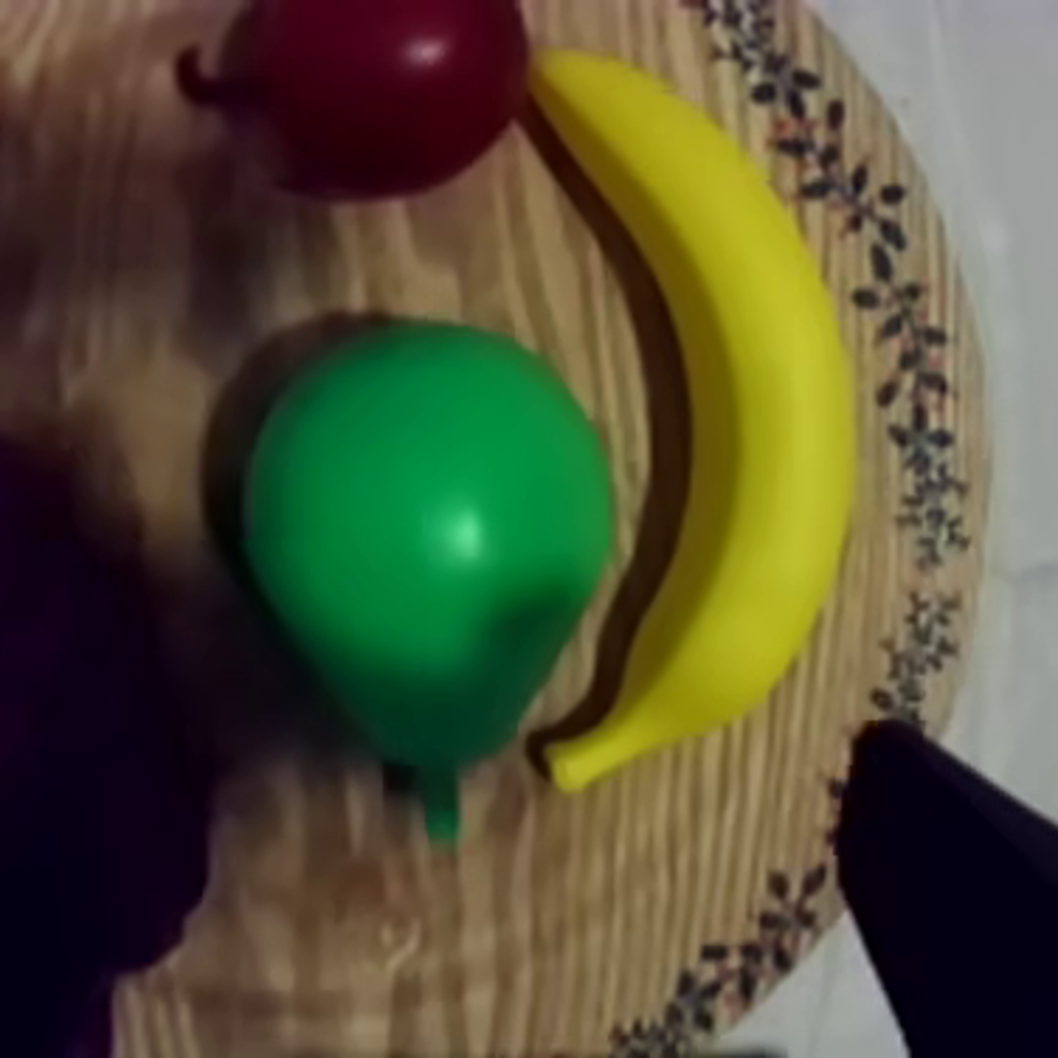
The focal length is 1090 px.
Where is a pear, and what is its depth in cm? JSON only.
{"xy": [429, 550], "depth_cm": 17.1}
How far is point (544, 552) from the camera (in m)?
0.179
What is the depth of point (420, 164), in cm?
19.1
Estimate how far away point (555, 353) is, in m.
0.239
